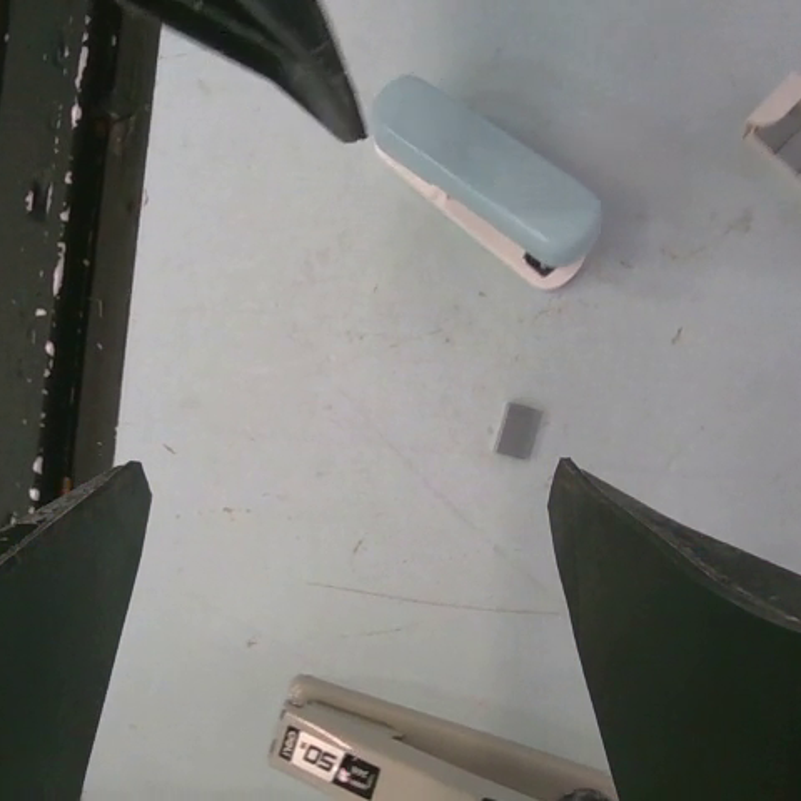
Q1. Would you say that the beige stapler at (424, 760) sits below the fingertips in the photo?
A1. Yes

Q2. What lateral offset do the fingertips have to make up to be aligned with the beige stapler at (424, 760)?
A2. Right by 3 centimetres

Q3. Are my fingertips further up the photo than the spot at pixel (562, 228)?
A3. No

